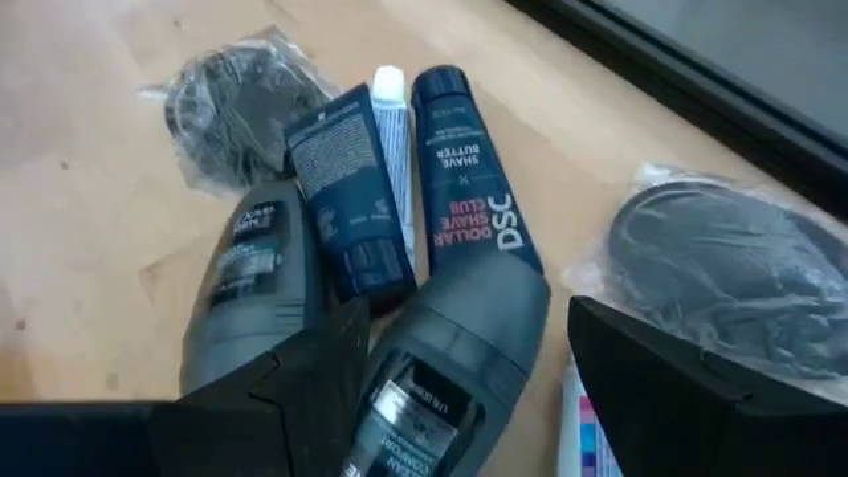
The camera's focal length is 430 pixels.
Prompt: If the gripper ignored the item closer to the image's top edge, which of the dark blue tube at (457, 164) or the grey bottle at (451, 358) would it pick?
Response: the grey bottle

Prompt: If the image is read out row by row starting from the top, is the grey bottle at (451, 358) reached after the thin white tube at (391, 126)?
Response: yes

